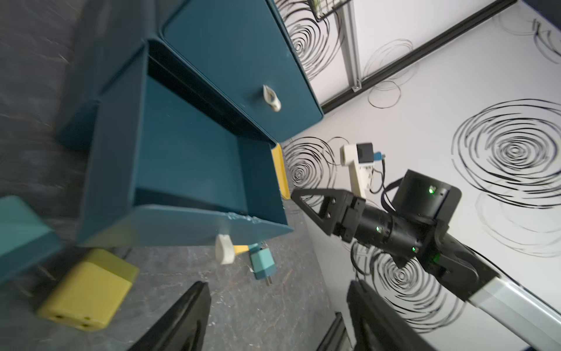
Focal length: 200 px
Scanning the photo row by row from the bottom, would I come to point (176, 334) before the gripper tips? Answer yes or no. Yes.
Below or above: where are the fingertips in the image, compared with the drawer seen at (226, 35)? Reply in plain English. The fingertips appear below the drawer seen at (226, 35) in the image.
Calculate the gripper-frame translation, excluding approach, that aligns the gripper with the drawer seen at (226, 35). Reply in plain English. Shift it 39 mm left and 111 mm up.
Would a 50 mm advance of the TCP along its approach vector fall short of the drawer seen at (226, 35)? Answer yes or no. Yes
